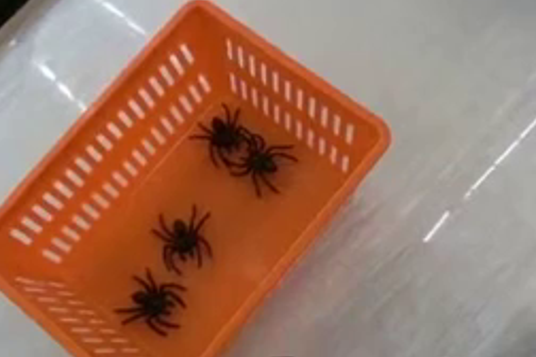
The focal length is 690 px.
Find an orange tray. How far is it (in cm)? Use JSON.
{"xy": [77, 211], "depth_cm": 32.1}
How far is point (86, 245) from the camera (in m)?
0.334
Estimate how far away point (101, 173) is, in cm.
31.7
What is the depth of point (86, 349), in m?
0.273
